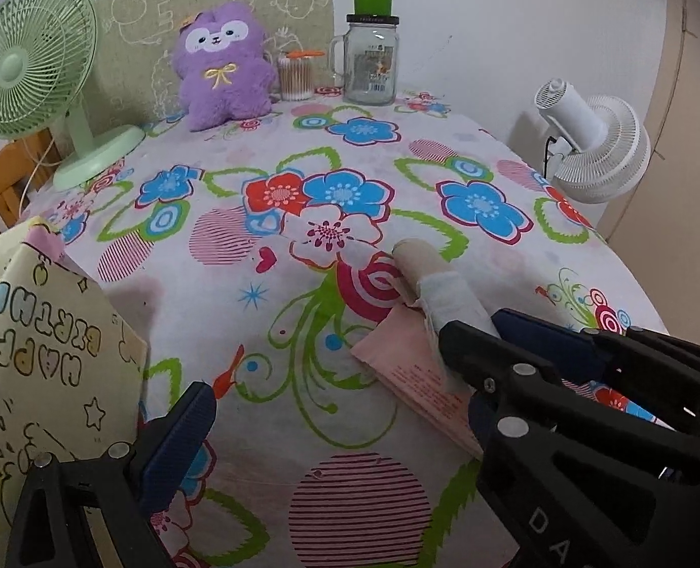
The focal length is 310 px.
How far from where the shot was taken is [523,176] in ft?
0.923

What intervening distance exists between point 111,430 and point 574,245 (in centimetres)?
32.7

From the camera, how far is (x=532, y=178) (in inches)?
11.11

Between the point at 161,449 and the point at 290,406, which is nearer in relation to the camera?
the point at 161,449

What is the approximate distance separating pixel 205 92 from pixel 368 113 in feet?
0.722

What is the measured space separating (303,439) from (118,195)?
313 mm

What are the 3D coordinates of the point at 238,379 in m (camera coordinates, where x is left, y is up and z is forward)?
(0.054, -0.046, 0.139)

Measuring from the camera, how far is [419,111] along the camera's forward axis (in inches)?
15.51

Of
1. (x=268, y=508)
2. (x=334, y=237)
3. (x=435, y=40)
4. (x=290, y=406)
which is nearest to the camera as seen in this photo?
(x=268, y=508)

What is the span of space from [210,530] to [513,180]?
355 millimetres

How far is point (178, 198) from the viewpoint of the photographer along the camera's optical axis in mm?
240

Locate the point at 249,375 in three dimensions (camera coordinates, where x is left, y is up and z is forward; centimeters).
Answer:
(4.9, -4.4, 14.1)

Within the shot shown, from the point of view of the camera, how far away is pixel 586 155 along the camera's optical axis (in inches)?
18.94

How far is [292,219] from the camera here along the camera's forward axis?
0.707 feet

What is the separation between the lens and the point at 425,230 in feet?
0.694

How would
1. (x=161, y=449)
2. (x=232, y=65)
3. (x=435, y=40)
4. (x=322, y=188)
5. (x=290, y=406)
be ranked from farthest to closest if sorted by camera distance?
(x=435, y=40) → (x=232, y=65) → (x=322, y=188) → (x=290, y=406) → (x=161, y=449)

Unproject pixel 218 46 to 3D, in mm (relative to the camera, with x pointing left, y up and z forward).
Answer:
(173, 324, 301)

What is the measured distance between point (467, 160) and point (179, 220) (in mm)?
278

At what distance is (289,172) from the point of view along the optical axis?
0.858 ft

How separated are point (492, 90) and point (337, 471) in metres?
0.742

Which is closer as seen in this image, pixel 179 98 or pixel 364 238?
pixel 364 238

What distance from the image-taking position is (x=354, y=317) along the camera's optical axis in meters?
0.164

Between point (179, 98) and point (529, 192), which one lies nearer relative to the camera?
point (529, 192)
